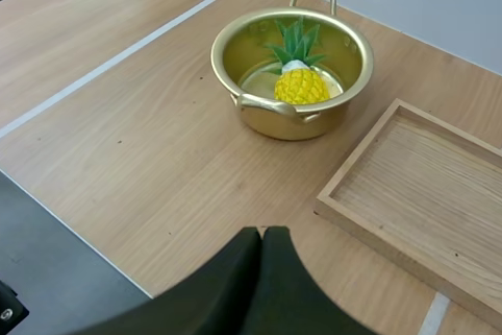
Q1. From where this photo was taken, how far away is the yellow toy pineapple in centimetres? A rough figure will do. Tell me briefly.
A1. Along the camera's viewing axis, the yellow toy pineapple is 40 cm out.

